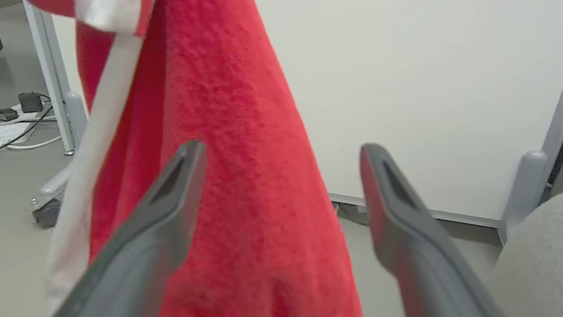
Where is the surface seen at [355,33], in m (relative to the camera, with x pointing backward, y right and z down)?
(-0.636, 0.123, -0.208)

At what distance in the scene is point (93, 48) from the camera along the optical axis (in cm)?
10.9

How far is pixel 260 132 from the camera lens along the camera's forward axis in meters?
0.13

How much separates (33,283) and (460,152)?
0.81 m

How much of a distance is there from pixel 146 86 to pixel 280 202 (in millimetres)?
59

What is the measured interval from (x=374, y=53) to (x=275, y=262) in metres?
0.57

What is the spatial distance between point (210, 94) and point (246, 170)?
2.8cm

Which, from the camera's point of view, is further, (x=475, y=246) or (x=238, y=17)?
(x=475, y=246)

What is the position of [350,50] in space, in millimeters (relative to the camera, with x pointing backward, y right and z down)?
(-653, 116, -185)

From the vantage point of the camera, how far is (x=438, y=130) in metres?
0.69

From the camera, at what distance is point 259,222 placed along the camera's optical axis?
0.449ft

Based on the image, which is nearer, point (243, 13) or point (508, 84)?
point (243, 13)

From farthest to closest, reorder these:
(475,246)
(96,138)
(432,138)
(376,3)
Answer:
1. (475,246)
2. (432,138)
3. (376,3)
4. (96,138)

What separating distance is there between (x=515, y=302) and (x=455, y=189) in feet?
1.18

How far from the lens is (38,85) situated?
5.080 ft

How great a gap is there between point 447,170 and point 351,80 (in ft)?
0.81

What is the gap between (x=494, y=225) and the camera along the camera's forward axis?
767 mm

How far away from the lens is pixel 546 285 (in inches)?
14.30

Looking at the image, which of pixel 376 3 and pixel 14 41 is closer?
pixel 376 3

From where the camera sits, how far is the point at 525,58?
0.59 m

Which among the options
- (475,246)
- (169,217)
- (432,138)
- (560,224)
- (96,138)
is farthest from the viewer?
(475,246)

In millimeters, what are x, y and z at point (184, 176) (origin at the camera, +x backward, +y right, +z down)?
(-91, -23, 4)

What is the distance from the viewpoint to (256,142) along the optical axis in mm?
129
